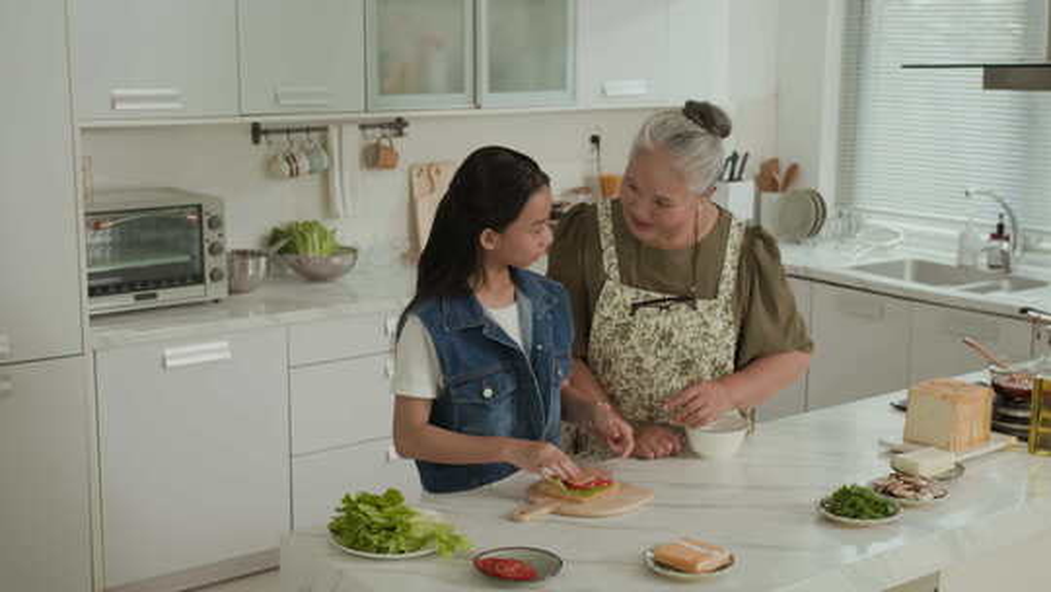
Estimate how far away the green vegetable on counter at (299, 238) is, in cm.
449.6
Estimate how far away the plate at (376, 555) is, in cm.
208.5
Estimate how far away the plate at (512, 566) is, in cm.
207.6
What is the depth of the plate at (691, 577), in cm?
203.3
